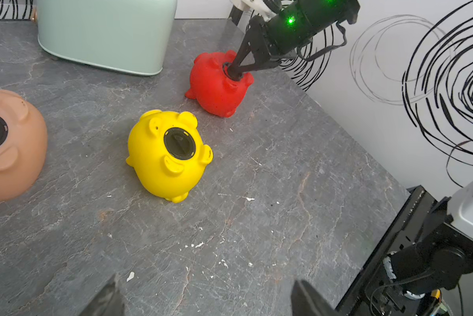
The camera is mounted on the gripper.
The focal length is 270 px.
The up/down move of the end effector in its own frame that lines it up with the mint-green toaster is six centimetres up.
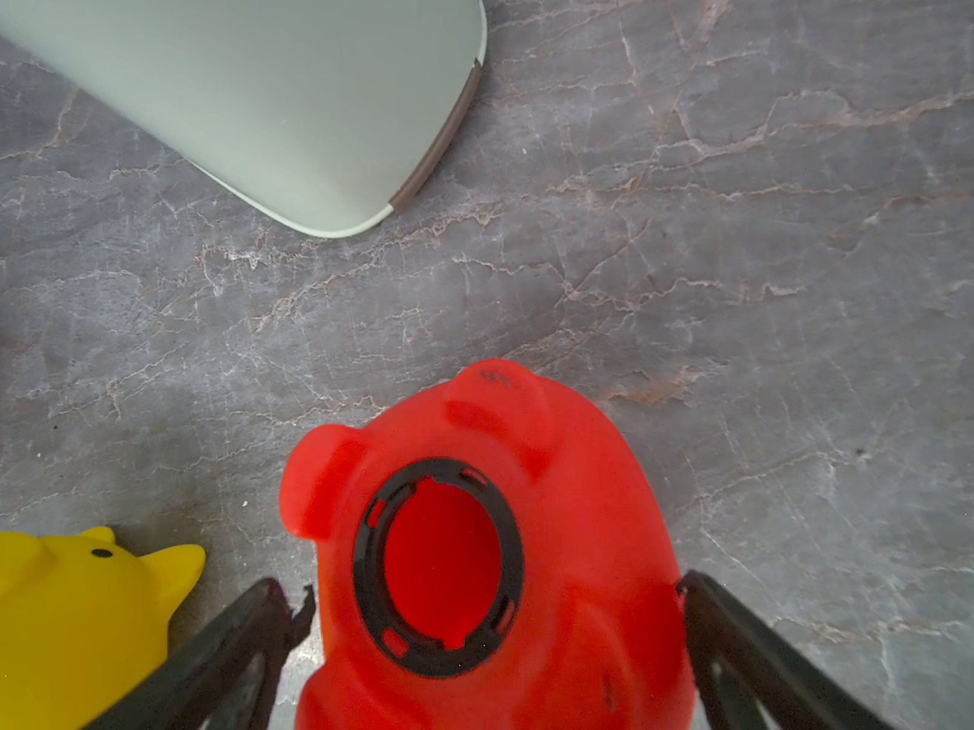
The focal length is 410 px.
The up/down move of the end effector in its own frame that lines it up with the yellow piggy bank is five centimetres down.
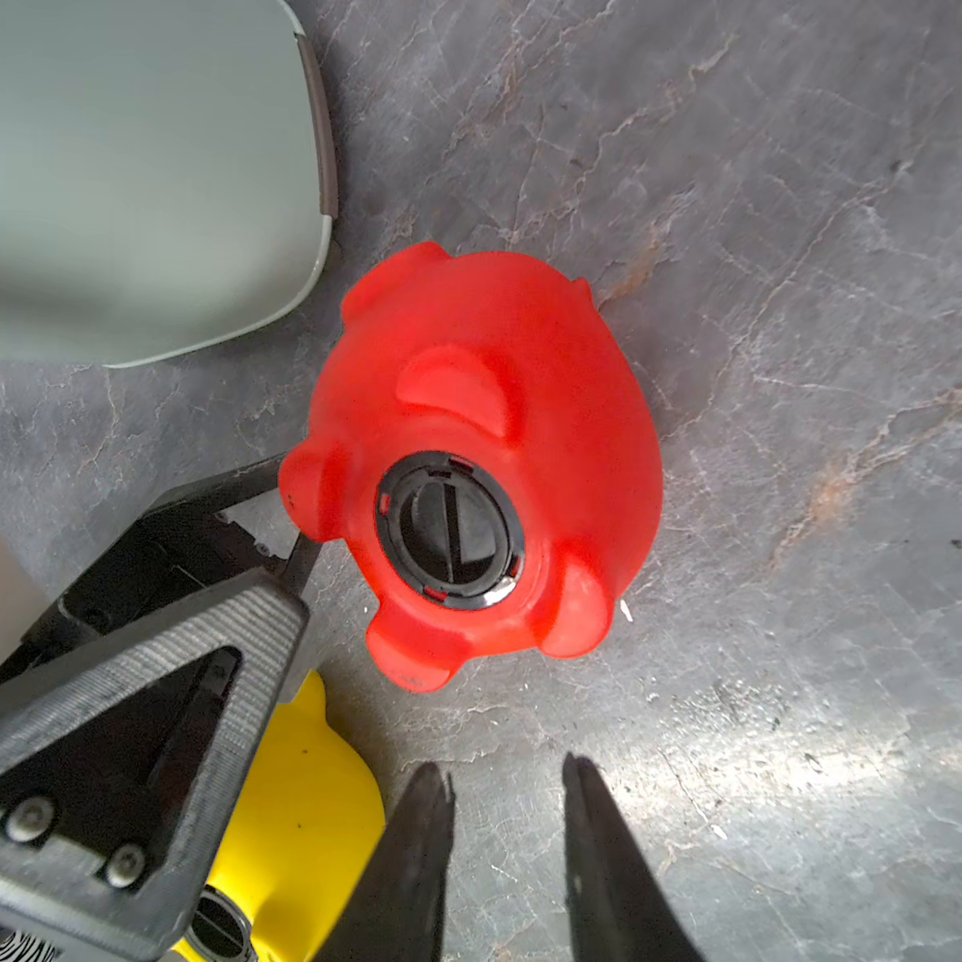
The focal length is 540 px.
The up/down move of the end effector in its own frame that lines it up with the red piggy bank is three centimetres up.
